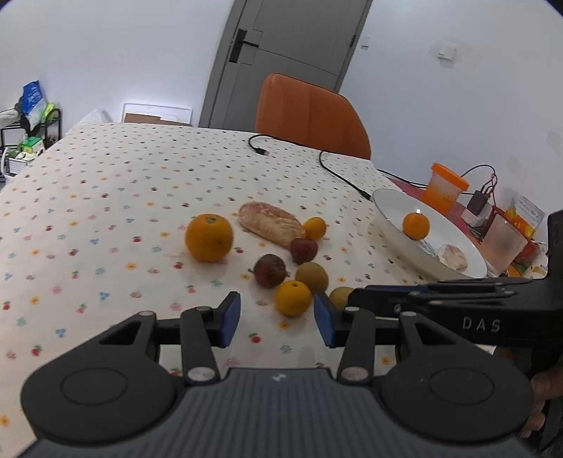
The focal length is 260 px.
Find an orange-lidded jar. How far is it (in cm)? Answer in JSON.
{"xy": [446, 185], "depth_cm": 48.7}
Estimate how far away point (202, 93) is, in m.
1.443
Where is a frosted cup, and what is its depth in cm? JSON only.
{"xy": [503, 242], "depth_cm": 34.3}
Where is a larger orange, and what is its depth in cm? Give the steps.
Pixel: (208, 233)
Opposite edges: (185, 237), (233, 237)
Apparent size = 233 - 185 = 48 px
Real size ≈ 3.7 cm
Depth = focal length * real size / apparent size = 260 * 3.7 / 48 = 20.0 cm
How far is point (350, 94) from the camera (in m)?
1.536
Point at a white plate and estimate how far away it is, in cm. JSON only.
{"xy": [393, 205], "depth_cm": 38.6}
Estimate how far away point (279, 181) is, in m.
0.369
